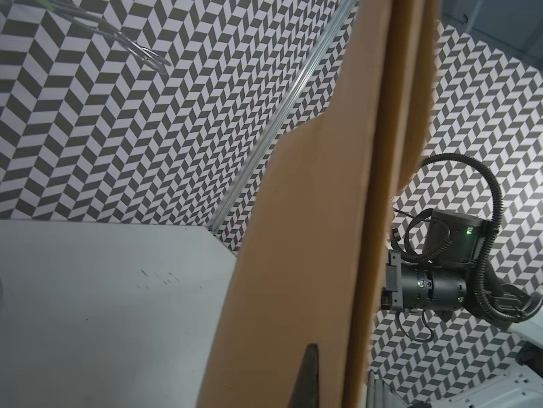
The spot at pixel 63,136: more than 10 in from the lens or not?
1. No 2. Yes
2. Yes
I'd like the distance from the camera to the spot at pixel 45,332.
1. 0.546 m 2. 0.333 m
2. 0.333 m
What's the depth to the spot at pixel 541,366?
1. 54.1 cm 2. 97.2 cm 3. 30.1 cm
3. 30.1 cm
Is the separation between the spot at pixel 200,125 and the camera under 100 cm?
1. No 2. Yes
2. Yes
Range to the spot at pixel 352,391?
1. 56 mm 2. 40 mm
1. 56 mm
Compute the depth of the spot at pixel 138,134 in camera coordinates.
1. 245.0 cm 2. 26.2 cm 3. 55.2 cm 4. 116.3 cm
3. 55.2 cm
